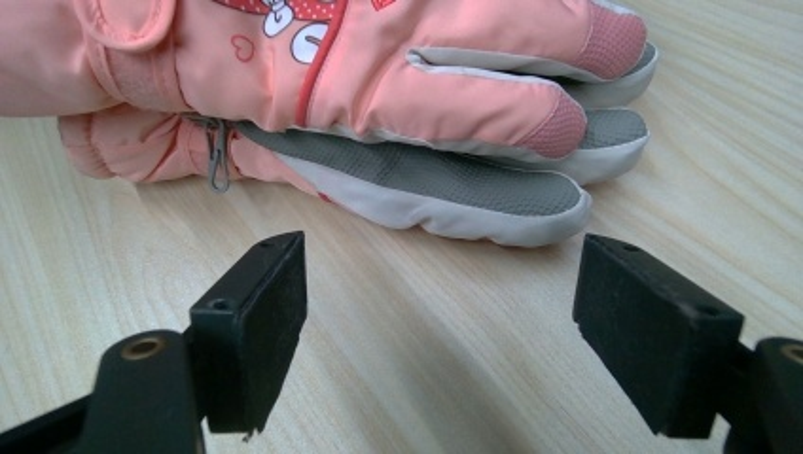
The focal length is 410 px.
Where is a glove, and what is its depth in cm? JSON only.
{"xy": [430, 76], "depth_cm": 11.6}
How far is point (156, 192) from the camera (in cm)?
17.6
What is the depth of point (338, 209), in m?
0.163
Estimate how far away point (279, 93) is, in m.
0.123
